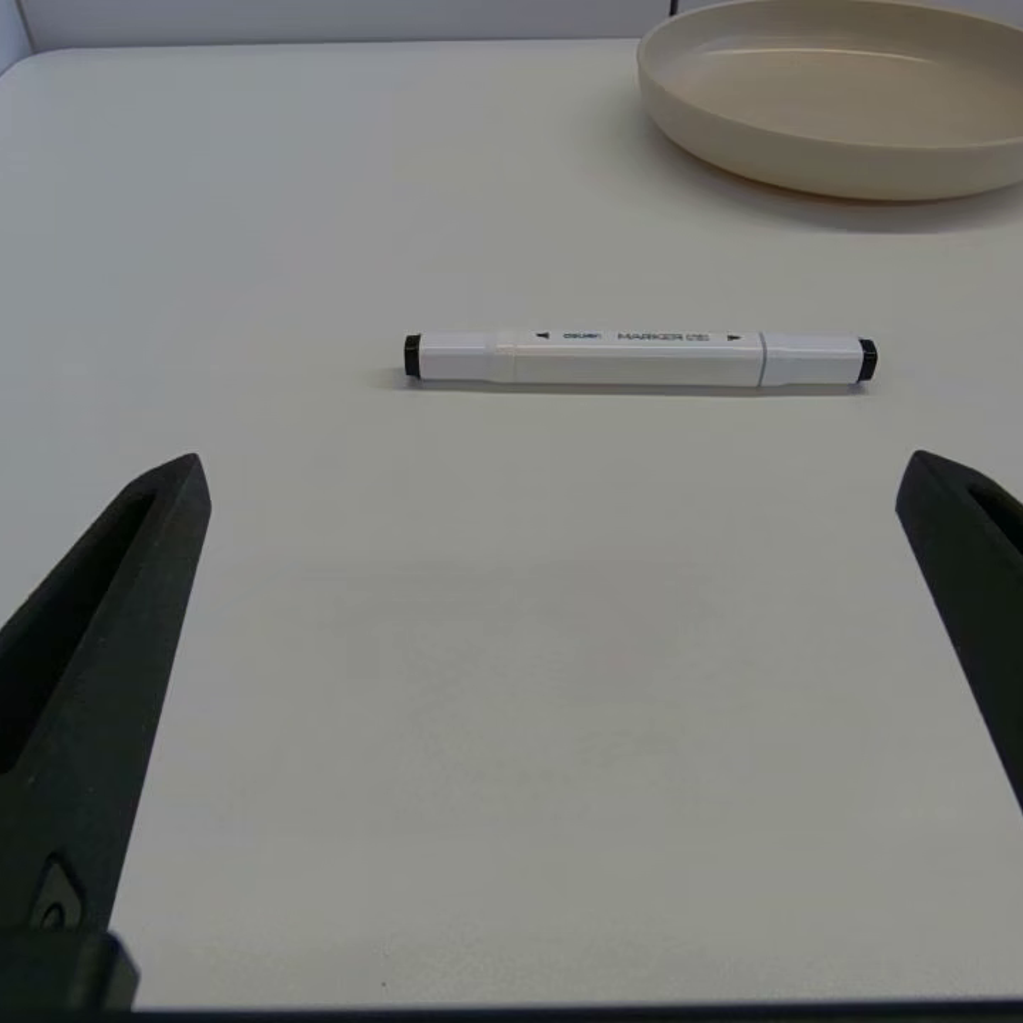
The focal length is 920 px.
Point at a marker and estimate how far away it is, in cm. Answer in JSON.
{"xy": [499, 357], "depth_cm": 29.6}
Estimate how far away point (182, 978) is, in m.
0.171
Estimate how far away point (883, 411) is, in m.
0.294
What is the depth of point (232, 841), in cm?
19.0
